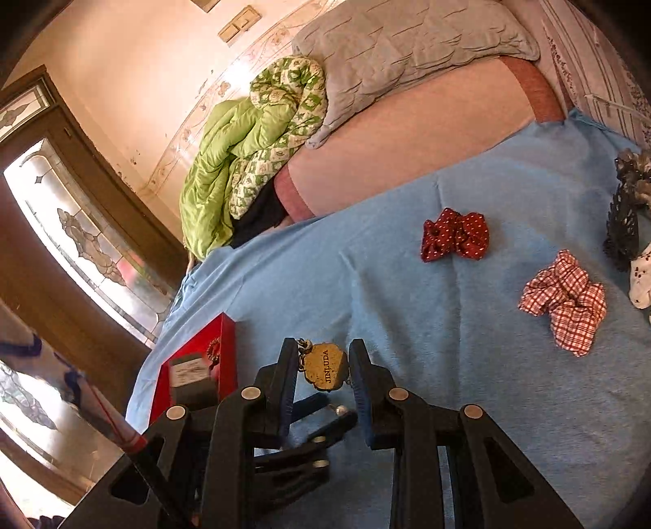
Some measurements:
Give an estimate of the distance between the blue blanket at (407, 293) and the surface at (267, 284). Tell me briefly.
approx 32.8cm
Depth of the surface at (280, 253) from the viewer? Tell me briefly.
Its depth is about 60.9cm.
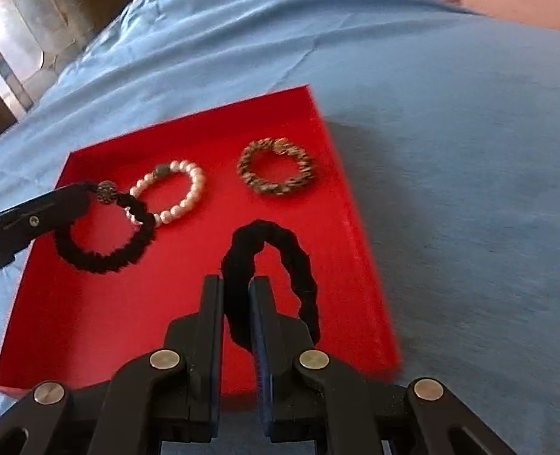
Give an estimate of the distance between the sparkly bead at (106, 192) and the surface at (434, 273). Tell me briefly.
approx 19.7cm
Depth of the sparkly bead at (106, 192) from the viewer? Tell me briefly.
Its depth is about 19.3cm.
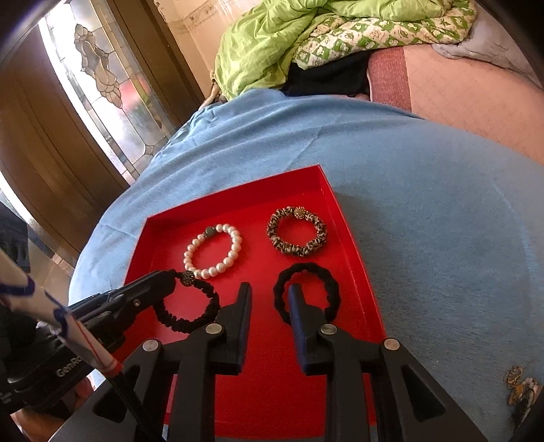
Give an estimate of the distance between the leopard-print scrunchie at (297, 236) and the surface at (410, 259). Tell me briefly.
approx 11.3cm
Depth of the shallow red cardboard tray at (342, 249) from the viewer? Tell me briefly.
Its depth is about 18.0cm.
